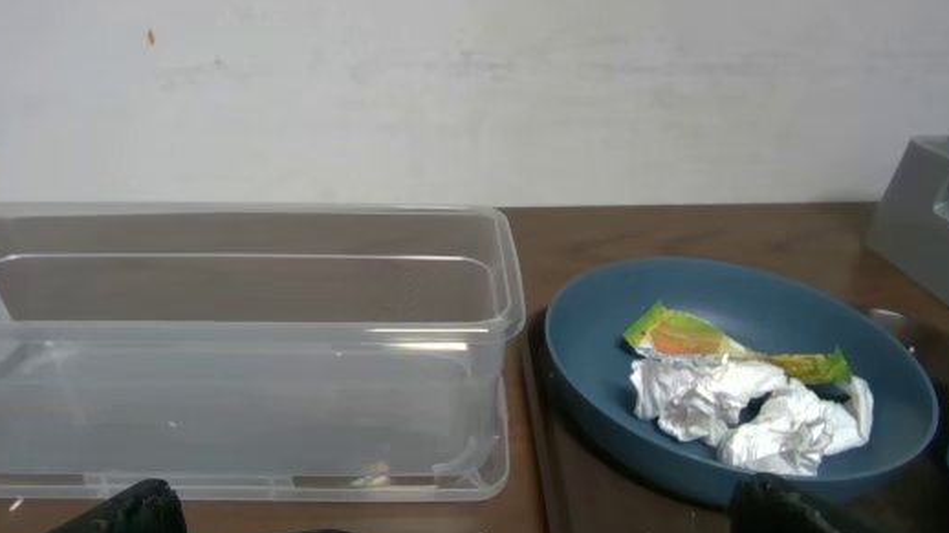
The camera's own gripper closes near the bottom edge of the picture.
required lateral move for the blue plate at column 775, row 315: right
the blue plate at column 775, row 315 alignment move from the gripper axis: 21.4 centimetres right; 11.2 centimetres down
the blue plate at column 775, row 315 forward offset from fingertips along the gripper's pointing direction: 27.8 centimetres
